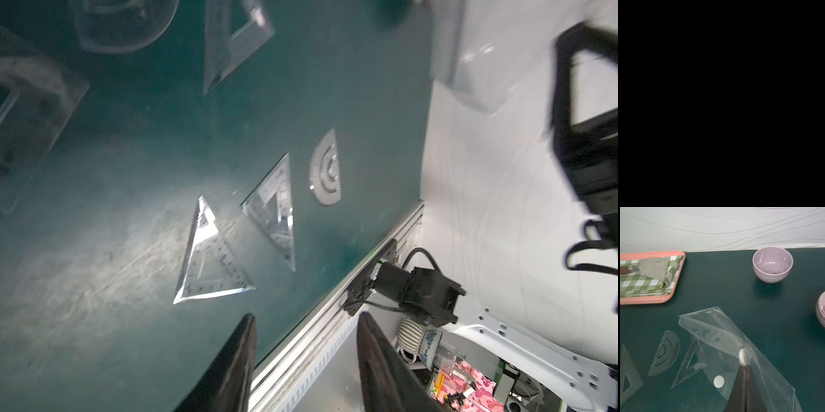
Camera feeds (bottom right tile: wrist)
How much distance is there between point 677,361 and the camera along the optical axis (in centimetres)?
30.5

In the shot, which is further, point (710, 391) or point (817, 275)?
point (817, 275)

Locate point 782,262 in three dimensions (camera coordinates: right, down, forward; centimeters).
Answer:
(19.8, -14.3, 34.2)

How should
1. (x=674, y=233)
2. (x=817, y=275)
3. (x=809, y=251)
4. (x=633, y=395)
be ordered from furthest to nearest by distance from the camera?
(x=674, y=233), (x=809, y=251), (x=817, y=275), (x=633, y=395)

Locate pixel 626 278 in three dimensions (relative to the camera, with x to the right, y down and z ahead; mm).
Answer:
(-328, -101, 472)

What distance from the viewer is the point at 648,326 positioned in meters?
0.37

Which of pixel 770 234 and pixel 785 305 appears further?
pixel 770 234

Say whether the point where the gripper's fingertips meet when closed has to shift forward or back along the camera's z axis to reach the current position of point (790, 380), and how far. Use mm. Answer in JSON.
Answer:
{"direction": "forward", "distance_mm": 135}

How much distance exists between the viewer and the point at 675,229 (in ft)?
1.57

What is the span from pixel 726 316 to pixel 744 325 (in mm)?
58

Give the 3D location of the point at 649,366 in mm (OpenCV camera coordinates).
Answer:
(-170, 127, 315)

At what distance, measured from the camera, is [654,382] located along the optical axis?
294 millimetres

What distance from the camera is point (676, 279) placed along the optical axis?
1.397ft

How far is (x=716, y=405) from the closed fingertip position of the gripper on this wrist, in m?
0.20

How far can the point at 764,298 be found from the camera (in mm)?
337

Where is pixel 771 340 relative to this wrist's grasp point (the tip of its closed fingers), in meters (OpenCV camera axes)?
(0.108, 0.025, 0.182)

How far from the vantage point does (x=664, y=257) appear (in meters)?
0.49

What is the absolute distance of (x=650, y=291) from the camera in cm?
42.3

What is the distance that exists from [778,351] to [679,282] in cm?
37.8

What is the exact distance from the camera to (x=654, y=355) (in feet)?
1.07

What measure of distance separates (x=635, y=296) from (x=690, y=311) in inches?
7.70

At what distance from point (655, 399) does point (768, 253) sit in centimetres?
45.8

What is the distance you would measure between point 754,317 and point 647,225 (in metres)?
0.52

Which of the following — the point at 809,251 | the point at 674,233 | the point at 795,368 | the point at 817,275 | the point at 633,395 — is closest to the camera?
the point at 795,368

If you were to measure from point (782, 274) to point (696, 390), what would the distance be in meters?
0.34

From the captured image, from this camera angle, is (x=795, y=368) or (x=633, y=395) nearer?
(x=795, y=368)

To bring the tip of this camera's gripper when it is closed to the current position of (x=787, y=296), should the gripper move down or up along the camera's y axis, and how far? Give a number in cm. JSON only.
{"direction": "up", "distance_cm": 8.6}
